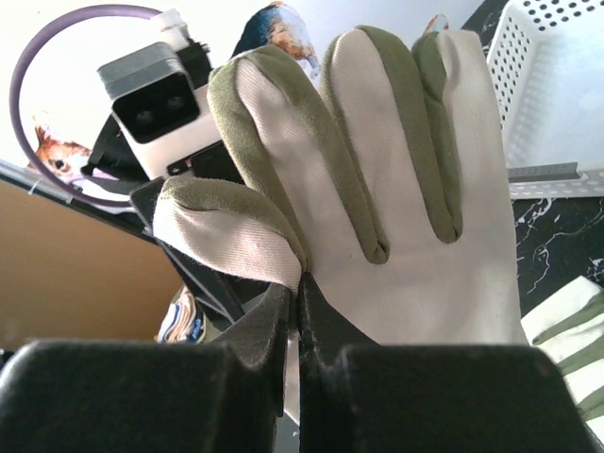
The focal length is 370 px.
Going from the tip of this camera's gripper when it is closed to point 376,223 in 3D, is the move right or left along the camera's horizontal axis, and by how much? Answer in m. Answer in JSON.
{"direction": "right", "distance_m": 0.035}

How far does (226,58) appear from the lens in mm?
730

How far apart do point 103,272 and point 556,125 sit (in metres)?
1.27

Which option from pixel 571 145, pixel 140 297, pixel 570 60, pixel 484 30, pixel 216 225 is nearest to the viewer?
pixel 216 225

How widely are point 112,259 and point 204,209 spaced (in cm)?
122.6

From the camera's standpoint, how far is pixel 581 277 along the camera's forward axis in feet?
1.18

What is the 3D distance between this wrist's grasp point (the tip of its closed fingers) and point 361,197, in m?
0.04

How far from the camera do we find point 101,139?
0.25 m

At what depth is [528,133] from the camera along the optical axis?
49.0 cm

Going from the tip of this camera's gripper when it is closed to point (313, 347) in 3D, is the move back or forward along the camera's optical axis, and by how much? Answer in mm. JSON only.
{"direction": "back", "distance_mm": 74}

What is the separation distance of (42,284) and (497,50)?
4.582 feet

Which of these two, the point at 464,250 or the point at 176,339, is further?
the point at 176,339

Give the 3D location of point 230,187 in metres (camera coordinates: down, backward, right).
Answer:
(-0.015, -0.128, -0.025)

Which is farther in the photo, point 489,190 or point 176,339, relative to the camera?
point 176,339

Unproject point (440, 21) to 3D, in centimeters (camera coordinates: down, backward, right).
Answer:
(-44.0, -76.9, 28.9)

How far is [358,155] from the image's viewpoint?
0.508 feet

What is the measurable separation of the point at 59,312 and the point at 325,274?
1.46m

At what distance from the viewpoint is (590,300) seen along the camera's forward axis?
13.78 inches

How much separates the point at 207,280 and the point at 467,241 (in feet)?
0.43

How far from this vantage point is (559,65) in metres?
0.50

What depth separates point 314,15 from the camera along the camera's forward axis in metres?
0.72

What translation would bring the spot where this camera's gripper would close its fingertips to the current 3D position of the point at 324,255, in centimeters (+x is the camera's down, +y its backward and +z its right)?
(-0.9, -0.7, 1.1)

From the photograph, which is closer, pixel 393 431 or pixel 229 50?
pixel 393 431

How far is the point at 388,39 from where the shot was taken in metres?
0.15

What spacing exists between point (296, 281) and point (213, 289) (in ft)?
0.25

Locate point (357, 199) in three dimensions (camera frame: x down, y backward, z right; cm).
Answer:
(-1.3, -15.4, 2.3)

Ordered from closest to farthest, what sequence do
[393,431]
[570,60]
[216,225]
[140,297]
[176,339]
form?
[393,431]
[216,225]
[570,60]
[176,339]
[140,297]
